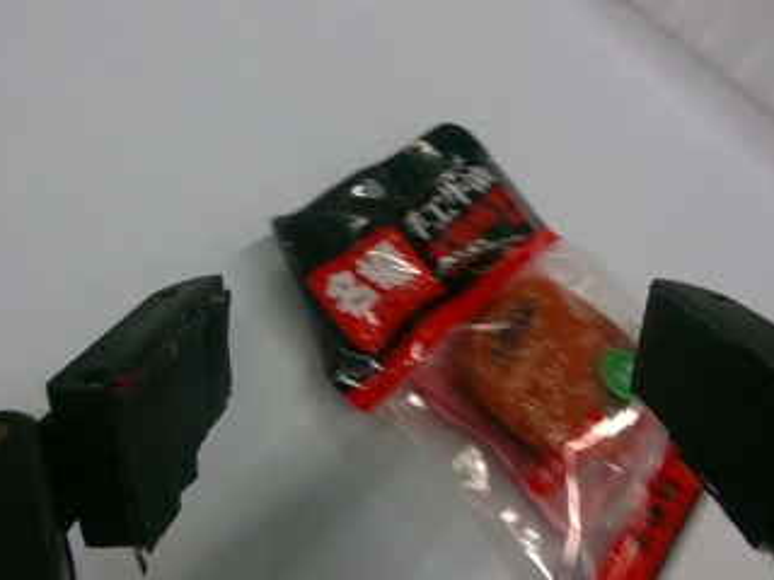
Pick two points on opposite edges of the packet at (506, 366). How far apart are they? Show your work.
Real span ≈ 14.9 cm
Endpoints: (332, 188), (673, 537)
Apparent span = √((673 − 332)² + (537 − 188)²) = 488 px
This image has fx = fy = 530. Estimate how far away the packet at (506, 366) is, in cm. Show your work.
Distance from the camera = focal length × real span ÷ apparent span = 530 × 14.9 ÷ 488 = 16.2 cm
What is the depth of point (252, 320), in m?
0.177
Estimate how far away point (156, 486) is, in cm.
7.1
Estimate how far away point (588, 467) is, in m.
0.152
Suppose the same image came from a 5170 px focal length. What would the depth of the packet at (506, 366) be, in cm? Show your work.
Distance from the camera = focal length × real span ÷ apparent span = 5170 × 14.9 ÷ 488 = 157.9 cm
